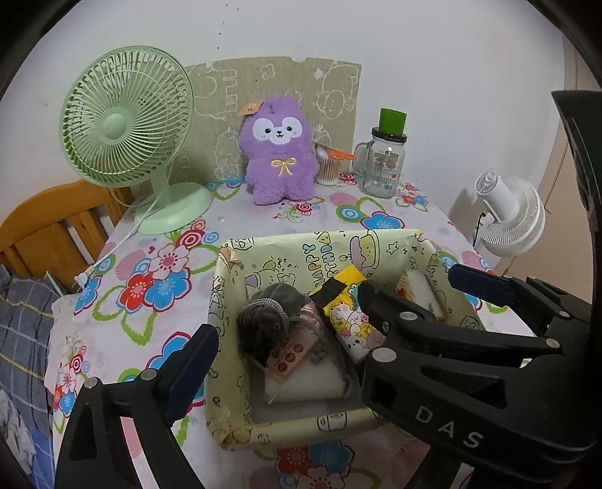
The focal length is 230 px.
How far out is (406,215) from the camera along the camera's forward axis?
414mm

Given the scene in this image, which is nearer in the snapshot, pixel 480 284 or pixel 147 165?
pixel 480 284

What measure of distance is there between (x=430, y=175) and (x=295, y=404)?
2.273ft

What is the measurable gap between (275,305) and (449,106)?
683mm

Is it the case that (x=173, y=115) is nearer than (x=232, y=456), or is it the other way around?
(x=232, y=456)

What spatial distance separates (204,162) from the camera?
0.456 m

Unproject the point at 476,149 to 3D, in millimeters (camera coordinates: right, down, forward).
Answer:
(571, -377, 536)

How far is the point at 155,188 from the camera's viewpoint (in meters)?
0.350

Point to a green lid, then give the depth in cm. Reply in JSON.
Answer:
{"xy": [392, 122], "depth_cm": 35.1}

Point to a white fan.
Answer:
(508,214)

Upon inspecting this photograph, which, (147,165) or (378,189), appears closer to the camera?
(147,165)

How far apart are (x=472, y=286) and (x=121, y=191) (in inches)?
25.22

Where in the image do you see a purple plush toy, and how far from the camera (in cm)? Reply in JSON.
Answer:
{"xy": [280, 151], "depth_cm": 37.1}

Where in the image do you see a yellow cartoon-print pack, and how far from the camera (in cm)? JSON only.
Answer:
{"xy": [350, 320], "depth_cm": 18.0}

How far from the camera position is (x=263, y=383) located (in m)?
0.185

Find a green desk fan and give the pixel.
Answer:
[126,124]

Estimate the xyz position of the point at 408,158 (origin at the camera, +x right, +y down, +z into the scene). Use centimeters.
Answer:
(28.9, -28.9, 54.4)

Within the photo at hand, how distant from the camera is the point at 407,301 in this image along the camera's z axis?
9.4 centimetres

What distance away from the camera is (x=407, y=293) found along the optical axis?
0.185 m

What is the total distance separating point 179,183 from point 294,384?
1.560 feet

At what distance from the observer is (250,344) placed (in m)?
0.172

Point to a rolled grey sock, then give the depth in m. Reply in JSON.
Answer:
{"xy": [269, 312], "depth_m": 0.173}

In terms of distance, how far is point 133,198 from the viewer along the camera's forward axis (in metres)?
0.453
